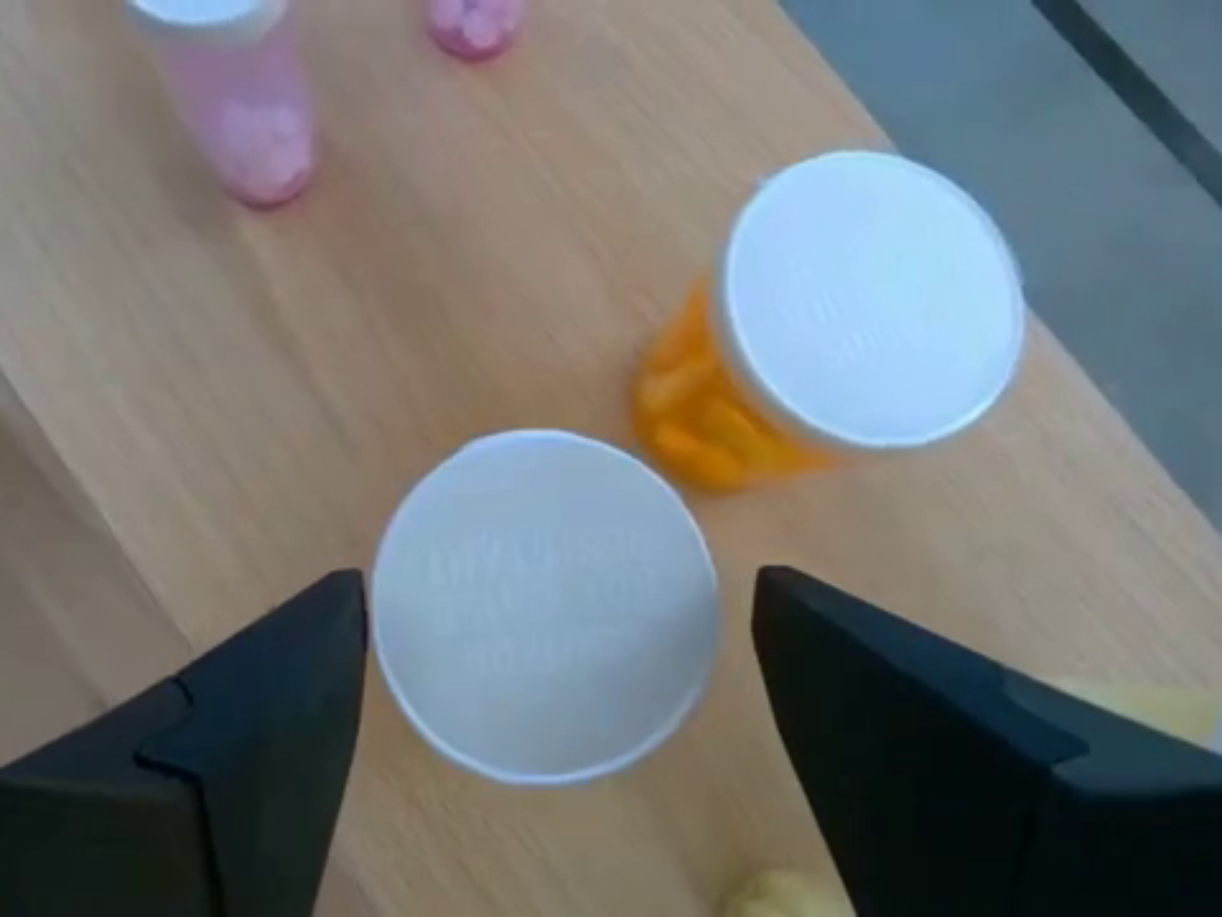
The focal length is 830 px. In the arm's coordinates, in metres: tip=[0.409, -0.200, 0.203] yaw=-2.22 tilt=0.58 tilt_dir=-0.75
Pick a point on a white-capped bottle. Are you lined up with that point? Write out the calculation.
White-capped bottle: pixel (540, 604)
Going straight down, the gripper lands at: (573, 602)
Gap right in the picture ≈ -0.004 m
Gap up in the picture ≈ -0.001 m
Picture right, in the arm's axes = (cos(yaw), sin(yaw)) = (cos(-2.22), sin(-2.22)) = (-0.605, -0.797)
Picture up, in the arm's axes = (-sin(yaw), cos(yaw)) = (0.797, -0.605)
Move = gap right · picture right + gap up · picture up = -0.004 · (-0.605, -0.797) + (-0.001) · (0.797, -0.605) = (0.002, 0.004) m
Goal = tip + move = (0.409, -0.200) + (0.002, 0.004) = (0.411, -0.196) m
Length of the move = √(0.002² + 0.004²) = 0.004 m
Lined up (within 0.02 m)? 0.004 < 0.02, so yes
